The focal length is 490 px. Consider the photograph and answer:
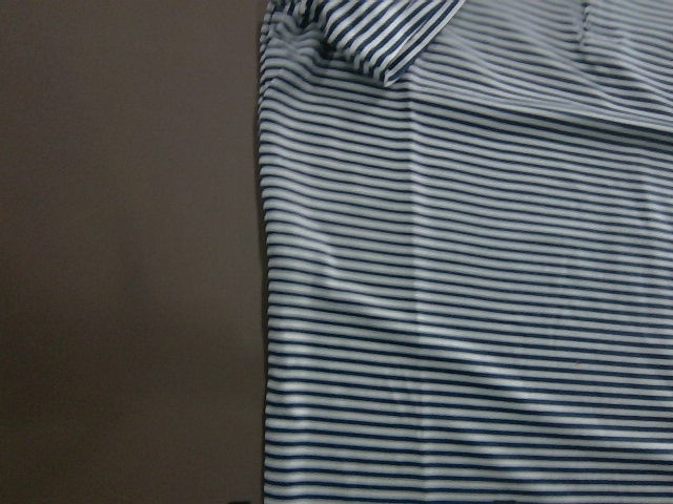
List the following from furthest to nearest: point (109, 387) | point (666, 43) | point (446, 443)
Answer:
point (666, 43), point (446, 443), point (109, 387)

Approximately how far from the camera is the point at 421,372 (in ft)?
0.98

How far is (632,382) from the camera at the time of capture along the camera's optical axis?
1.090ft

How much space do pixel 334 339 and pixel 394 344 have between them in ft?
0.12

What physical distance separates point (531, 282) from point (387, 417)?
0.442 ft

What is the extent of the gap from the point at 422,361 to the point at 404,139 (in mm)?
148

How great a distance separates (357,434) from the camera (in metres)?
0.28

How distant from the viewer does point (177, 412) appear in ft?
0.84

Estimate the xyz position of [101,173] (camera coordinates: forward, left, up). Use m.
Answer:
(0.266, 0.128, 0.044)

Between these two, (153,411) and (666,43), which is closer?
(153,411)

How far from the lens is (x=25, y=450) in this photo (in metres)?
0.24

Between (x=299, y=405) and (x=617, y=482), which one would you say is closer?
(x=299, y=405)

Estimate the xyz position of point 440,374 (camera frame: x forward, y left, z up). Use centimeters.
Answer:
(30.1, -6.3, -7.4)

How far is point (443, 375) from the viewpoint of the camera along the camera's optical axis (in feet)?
0.99

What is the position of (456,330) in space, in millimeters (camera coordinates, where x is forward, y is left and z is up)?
(310, -76, -48)

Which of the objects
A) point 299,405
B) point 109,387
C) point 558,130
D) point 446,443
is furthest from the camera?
point 558,130

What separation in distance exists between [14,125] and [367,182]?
201mm

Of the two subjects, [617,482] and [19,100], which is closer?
[19,100]

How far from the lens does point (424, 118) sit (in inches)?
13.38

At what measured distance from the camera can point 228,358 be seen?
262mm

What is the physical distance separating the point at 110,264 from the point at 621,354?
33.0 cm

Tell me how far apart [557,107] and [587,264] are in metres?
0.12

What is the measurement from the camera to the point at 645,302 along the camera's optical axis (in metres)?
0.35
